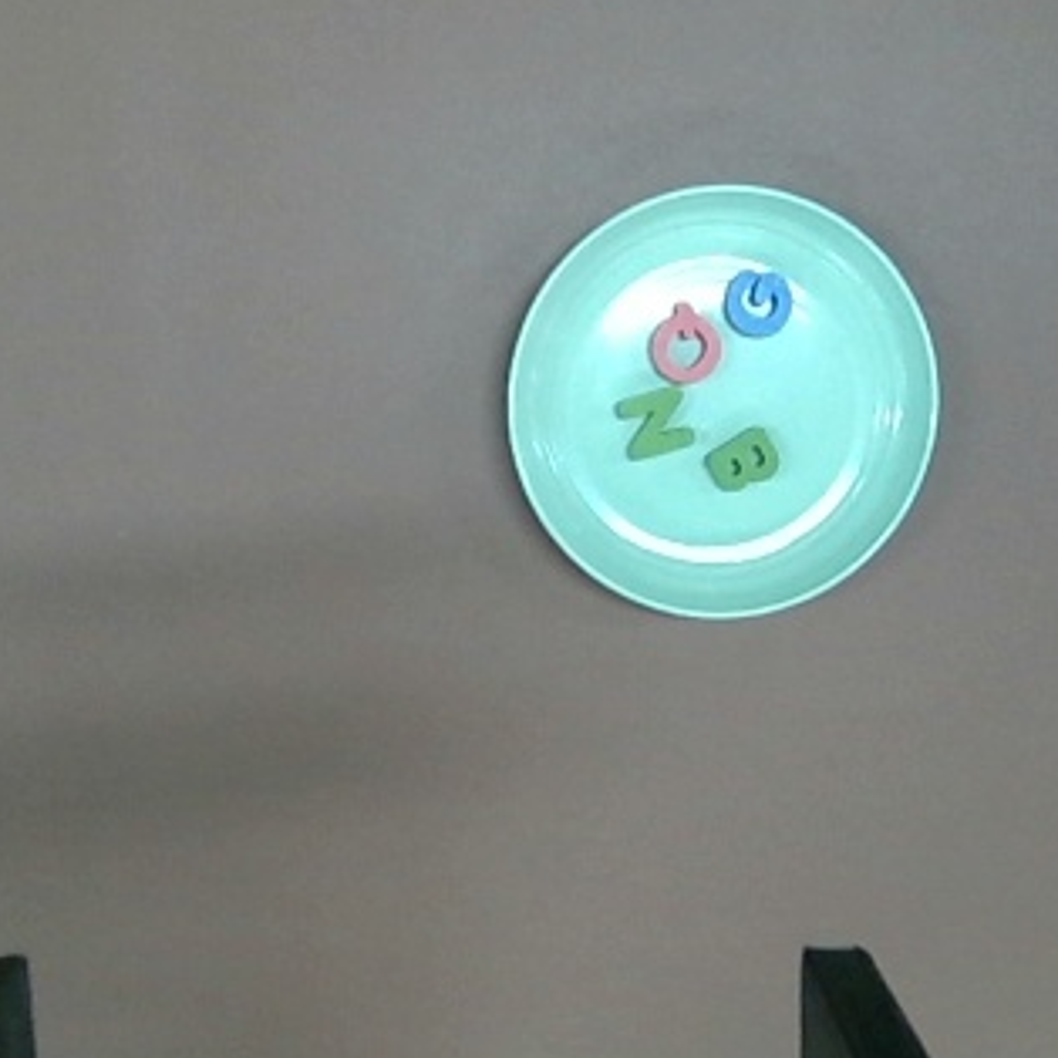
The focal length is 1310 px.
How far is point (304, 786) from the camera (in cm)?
63.2
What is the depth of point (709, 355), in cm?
60.9
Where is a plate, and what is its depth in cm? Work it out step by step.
Pixel: (722, 368)
Edge pixels: (724, 187), (724, 618)
Apparent span = 618 − 187 = 431 px
True span ≈ 19.7 cm
Depth = focal length × true span ÷ apparent span = 1310 × 19.7 ÷ 431 = 59.9 cm
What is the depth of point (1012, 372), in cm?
61.7
